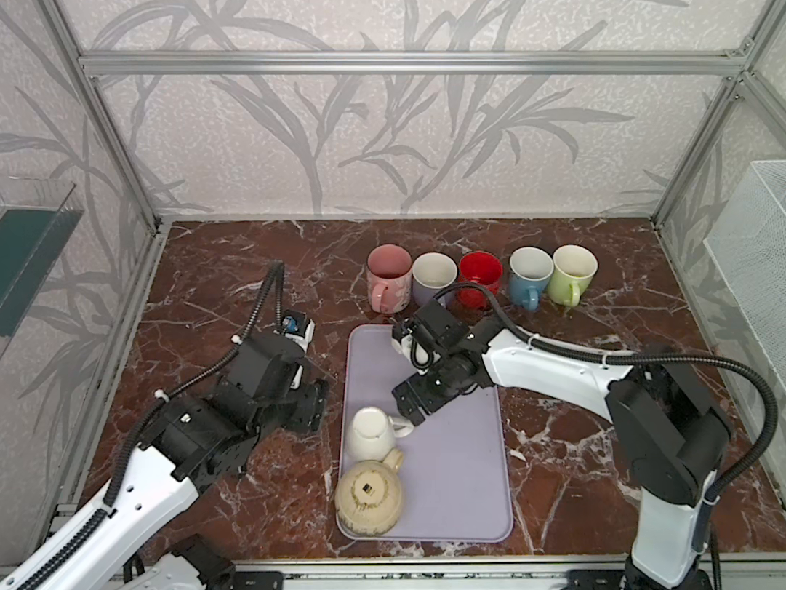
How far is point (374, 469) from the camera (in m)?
0.79
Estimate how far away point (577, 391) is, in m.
0.56
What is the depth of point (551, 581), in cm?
78.8
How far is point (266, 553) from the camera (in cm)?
79.6
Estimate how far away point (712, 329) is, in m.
1.11
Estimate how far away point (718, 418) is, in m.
0.52
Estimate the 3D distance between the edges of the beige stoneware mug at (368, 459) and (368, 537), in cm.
10.4
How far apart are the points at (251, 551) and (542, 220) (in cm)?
89.6
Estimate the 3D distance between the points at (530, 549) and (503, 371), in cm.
34.1
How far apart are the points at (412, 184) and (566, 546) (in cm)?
76.7
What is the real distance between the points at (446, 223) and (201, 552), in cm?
82.5
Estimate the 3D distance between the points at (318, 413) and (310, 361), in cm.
32.2
